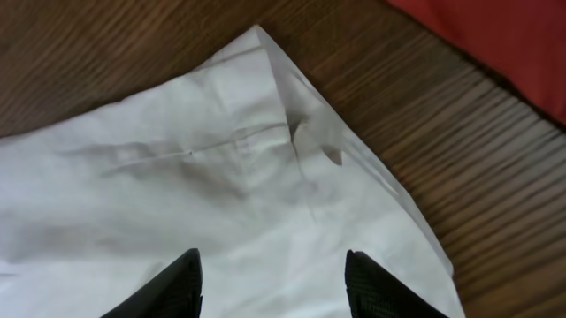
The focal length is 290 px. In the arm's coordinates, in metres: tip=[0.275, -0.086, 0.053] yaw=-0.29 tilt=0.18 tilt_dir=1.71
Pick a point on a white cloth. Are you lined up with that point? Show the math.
White cloth: at (218, 164)
Spot straight below the gripper: (290, 191)
Gap right in the picture ≈ -0.039 m
Gap up in the picture ≈ 0.015 m
Picture right, in the arm's axes = (cos(yaw), sin(yaw)) = (cos(-0.29), sin(-0.29)) = (0.958, -0.286)
Picture up, in the arm's axes = (-sin(yaw), cos(yaw)) = (0.286, 0.958)
Move = gap right × picture right + gap up × picture up = -0.039 × (0.958, -0.286) + 0.015 × (0.286, 0.958) = (-0.033, 0.026) m
Goal = tip + move = (0.275, -0.086) + (-0.033, 0.026) = (0.242, -0.060) m
Length of the move = √((-0.033)² + 0.026²) = 0.042 m
Lined up (within 0.02 m)? 0.042 ≥ 0.02, so no
